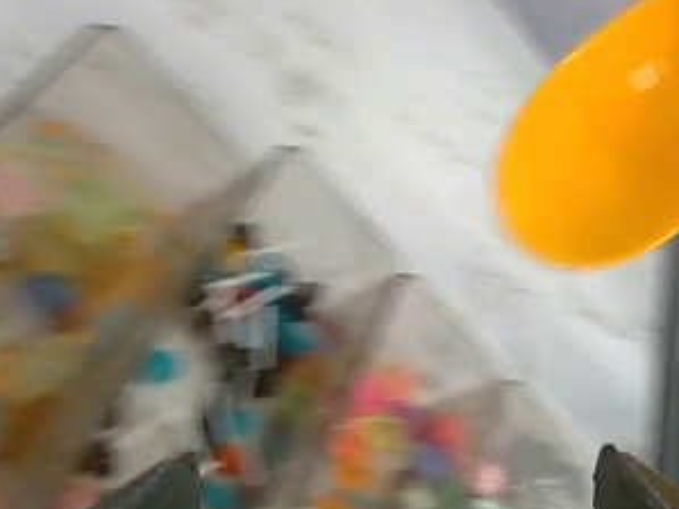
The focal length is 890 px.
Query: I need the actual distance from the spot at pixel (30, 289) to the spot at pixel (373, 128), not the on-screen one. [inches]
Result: 10.0 inches
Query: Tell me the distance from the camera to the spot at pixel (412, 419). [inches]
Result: 17.5 inches
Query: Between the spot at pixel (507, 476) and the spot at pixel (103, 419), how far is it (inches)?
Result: 10.0 inches
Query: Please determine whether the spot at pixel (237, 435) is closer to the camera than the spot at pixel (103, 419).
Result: No
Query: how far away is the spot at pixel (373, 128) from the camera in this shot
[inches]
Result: 20.8 inches
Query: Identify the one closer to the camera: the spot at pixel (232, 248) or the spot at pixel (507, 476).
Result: The spot at pixel (232, 248)
